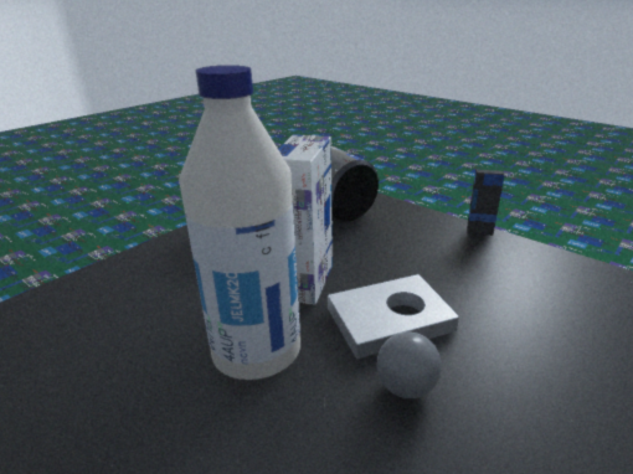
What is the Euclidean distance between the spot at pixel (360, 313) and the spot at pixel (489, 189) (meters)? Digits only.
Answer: 0.21
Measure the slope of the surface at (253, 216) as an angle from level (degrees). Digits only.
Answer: 90
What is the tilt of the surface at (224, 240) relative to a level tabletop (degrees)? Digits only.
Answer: 90
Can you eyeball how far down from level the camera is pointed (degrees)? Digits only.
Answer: 29
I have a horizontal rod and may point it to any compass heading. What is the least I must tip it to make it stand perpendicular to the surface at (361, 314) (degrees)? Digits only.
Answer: 90
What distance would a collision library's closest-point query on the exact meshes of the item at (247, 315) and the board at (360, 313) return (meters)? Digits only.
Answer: 0.03
